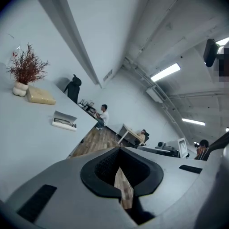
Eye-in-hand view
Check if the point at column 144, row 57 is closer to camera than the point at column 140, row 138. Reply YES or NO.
YES.
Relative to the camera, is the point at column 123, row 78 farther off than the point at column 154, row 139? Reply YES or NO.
NO.
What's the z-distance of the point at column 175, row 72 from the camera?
1.57m.
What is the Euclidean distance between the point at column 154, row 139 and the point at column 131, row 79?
3.83m.
